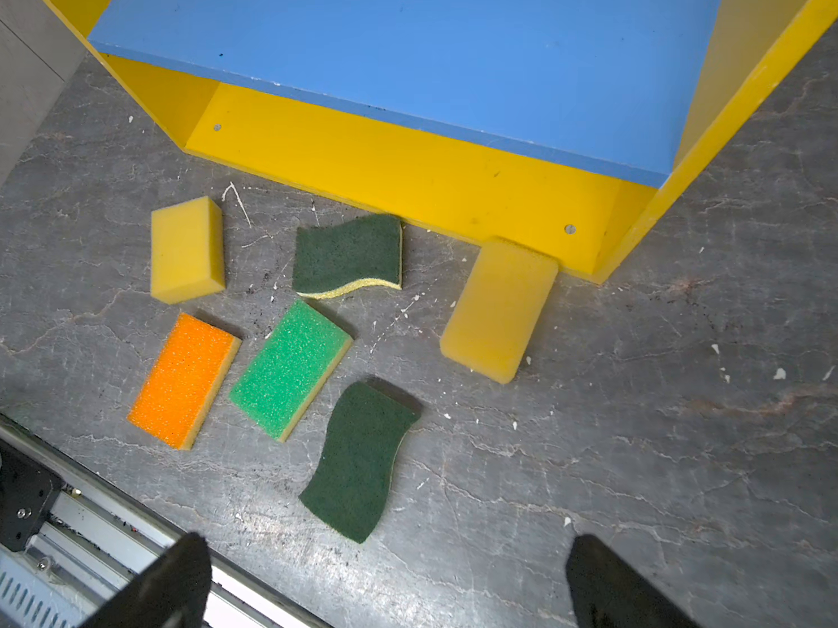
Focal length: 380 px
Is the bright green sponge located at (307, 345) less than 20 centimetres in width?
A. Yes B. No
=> A
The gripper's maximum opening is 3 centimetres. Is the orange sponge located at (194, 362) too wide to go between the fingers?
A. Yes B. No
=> A
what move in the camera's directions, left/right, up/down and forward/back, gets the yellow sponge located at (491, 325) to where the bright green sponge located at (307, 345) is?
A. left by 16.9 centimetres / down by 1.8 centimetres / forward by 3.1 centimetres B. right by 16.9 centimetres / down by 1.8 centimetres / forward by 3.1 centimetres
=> A
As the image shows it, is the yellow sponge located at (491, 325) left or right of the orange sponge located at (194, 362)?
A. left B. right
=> B
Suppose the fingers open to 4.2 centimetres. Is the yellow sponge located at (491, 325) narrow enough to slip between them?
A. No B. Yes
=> A
